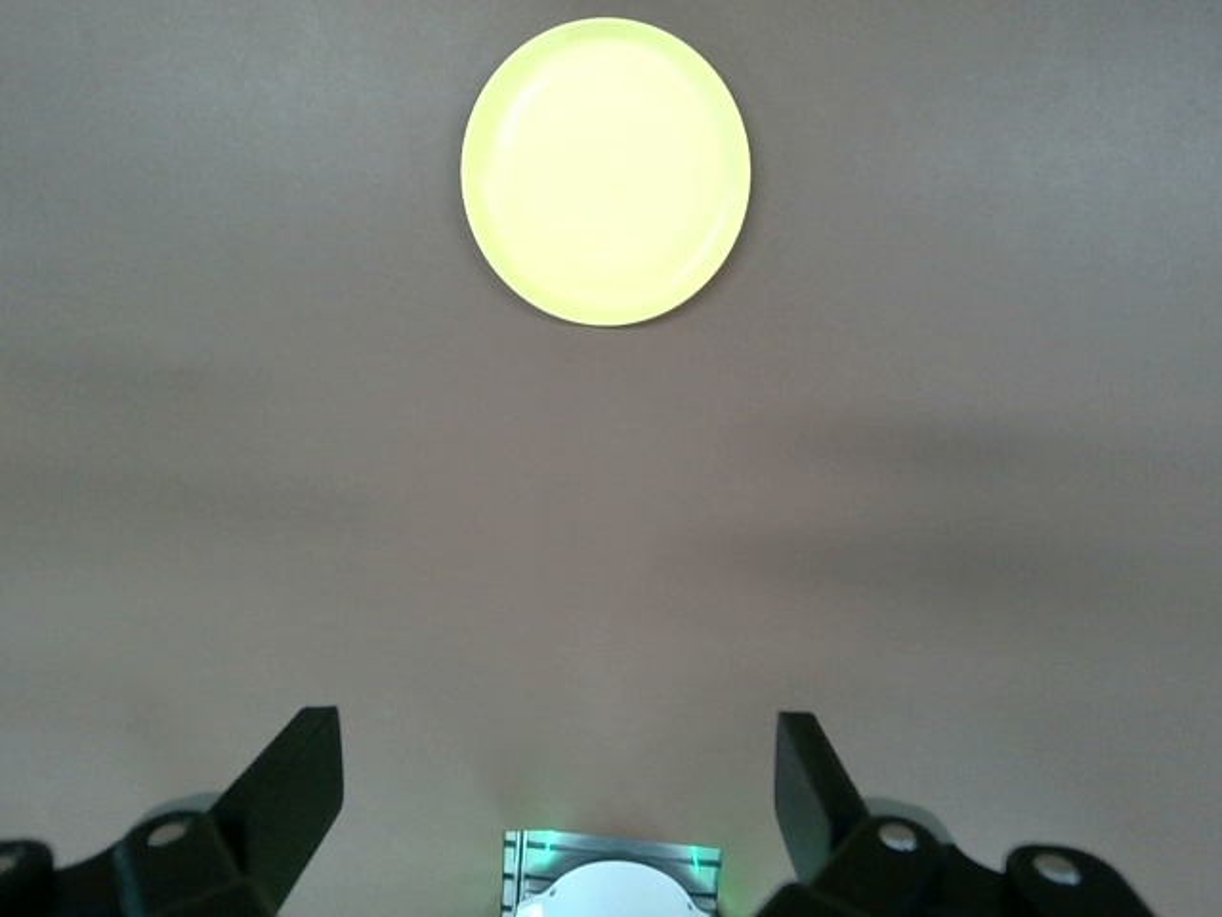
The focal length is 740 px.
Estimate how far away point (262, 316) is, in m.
0.53
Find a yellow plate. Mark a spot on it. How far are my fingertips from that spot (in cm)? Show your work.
Where the fingertips would meet: at (567, 730), depth ≈ 16.4 cm
Yellow plate: at (604, 148), depth ≈ 47.8 cm
Forward = object depth - fingertip depth = 47.8 - 16.4 = 31.4 cm
Right of the fingertips ≈ 0.3 cm
Down from the fingertips ≈ -26.3 cm
Distance = √(forward² + right² + down²) = √(31.4² + 0.3² + (-26.3)²) = 41.0 cm
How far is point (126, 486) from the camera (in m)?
0.57
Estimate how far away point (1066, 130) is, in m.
0.47
